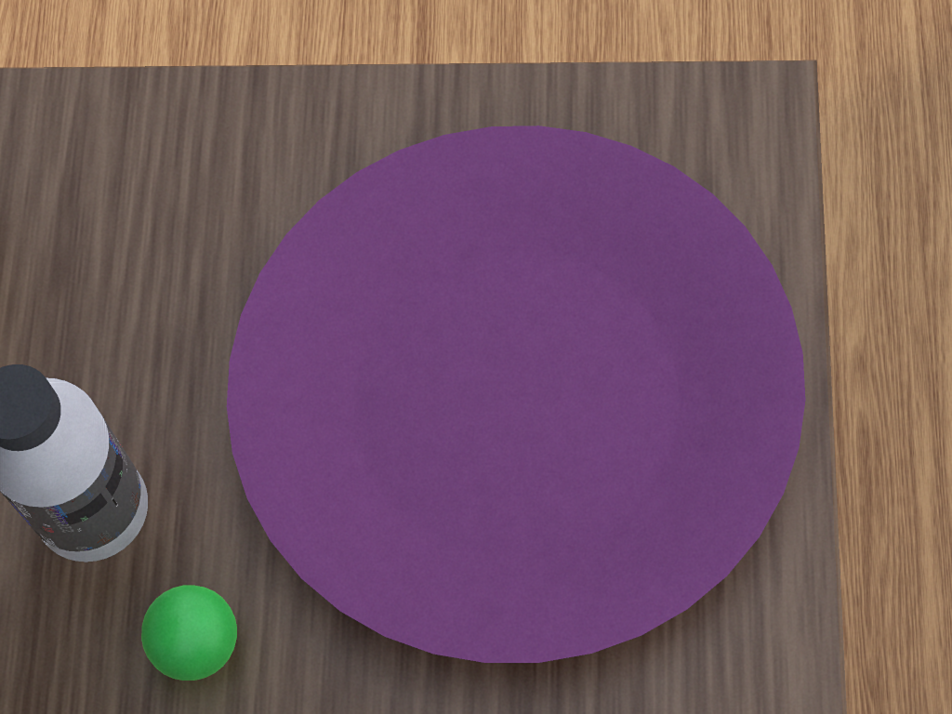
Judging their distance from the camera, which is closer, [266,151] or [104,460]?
[104,460]

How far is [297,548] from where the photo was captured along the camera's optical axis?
830 mm

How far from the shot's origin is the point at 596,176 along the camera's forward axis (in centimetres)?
89.3

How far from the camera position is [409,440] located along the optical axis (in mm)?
866

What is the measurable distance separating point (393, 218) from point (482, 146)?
5.1cm

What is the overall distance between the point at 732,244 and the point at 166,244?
0.254 meters

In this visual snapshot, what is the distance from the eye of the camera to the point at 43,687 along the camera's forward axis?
2.748 feet

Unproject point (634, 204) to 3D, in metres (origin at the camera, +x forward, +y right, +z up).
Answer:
(0.889, 0.070, 0.067)

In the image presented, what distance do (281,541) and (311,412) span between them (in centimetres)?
6.5

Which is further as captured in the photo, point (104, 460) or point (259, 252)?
point (259, 252)

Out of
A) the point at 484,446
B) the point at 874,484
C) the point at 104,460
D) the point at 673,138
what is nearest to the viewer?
the point at 104,460

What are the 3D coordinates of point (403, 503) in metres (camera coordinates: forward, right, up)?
(0.855, -0.031, -0.062)

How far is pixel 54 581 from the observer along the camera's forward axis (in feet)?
2.805

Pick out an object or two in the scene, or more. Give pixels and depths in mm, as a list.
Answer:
- plate [516, 394]: 871 mm
- ball [189, 632]: 804 mm

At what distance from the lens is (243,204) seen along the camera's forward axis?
919 millimetres

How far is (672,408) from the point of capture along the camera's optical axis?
0.864m

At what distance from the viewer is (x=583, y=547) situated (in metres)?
0.842

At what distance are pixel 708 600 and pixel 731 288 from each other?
13.5 centimetres
